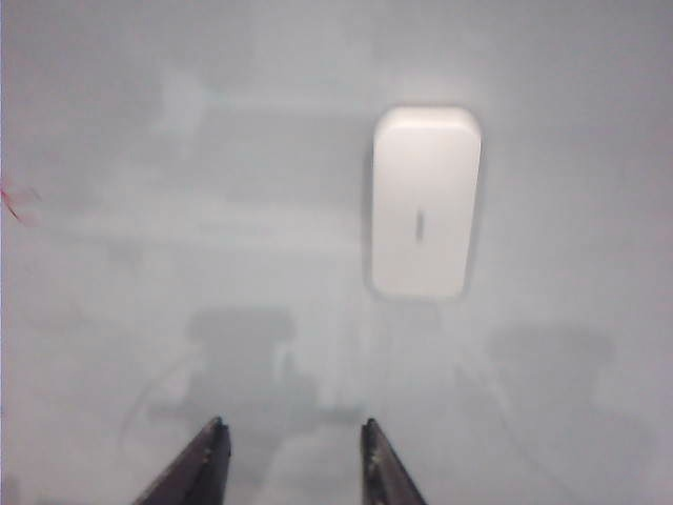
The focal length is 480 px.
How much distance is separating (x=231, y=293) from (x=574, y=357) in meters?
0.257

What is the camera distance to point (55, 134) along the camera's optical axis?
323mm

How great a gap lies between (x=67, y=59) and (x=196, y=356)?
23.6cm

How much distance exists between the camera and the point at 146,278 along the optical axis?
1.216ft

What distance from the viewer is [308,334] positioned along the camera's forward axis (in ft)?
1.228

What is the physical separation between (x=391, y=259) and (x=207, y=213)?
0.132m

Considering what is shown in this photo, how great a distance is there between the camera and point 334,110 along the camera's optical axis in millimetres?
290

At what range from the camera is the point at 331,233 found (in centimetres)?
33.0

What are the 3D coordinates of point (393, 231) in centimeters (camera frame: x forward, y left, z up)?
(31.1, -3.3, 1.2)

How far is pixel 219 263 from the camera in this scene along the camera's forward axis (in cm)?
35.5

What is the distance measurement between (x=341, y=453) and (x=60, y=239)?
0.938 feet

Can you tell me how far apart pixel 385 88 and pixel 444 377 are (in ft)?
0.717

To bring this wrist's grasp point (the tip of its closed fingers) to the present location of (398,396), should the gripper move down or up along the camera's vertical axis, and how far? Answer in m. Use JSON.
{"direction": "down", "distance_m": 0.078}

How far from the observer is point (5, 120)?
1.058 feet

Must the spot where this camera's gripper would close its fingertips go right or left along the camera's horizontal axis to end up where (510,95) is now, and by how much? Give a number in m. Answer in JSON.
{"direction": "right", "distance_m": 0.104}

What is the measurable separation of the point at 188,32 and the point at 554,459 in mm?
396

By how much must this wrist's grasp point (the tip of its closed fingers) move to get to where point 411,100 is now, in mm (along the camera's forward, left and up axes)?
(185, -49, 125)

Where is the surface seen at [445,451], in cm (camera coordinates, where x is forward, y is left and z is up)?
(39.2, -8.4, -16.4)

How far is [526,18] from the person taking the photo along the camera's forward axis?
254 millimetres

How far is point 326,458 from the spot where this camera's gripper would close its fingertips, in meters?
0.356

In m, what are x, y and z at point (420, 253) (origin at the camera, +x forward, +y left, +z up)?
(0.316, -0.051, -0.001)

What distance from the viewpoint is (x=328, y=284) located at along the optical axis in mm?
352

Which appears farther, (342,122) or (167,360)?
(167,360)

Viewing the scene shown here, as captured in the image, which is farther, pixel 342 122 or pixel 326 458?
pixel 326 458

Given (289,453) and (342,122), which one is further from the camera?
(289,453)
